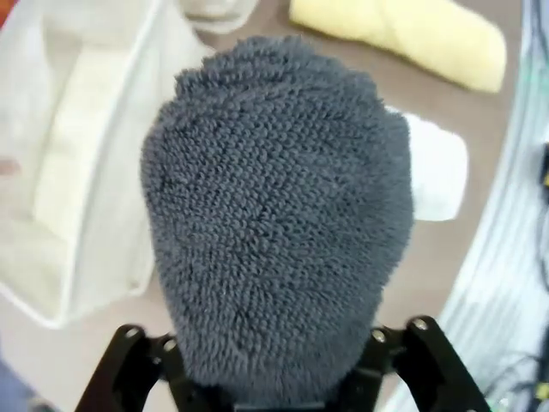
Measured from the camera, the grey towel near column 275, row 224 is 0.076 metres away.
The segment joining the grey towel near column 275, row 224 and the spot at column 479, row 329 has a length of 0.537 metres.
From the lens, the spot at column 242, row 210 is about 0.076 metres away.
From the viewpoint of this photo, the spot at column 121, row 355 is 0.090 metres away.
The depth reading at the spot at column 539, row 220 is 0.407 metres.
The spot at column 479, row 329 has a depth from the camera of 0.427 metres.
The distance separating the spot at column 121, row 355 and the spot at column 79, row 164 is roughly 0.323 metres.
